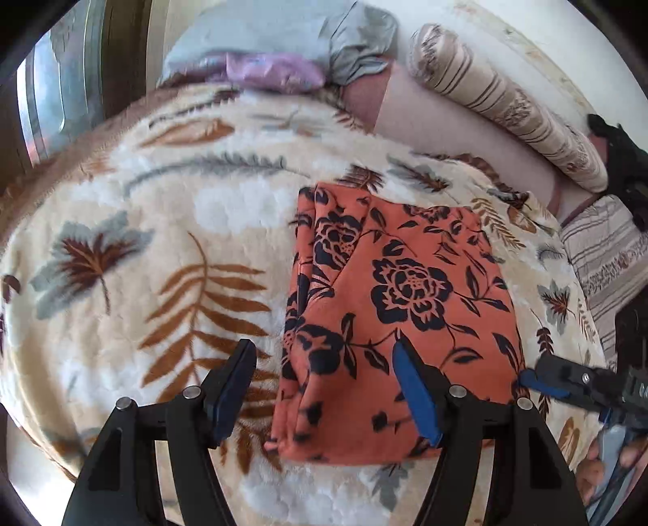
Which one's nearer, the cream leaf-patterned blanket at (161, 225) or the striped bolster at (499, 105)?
The cream leaf-patterned blanket is nearer.
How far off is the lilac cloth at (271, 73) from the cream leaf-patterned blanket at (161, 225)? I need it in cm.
About 40.9 cm, straight-line.
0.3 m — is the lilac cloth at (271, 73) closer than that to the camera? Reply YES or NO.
NO
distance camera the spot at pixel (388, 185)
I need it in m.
It's about 0.347 m away.
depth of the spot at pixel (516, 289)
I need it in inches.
Its depth is about 12.3 in.
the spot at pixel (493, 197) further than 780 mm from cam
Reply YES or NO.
NO
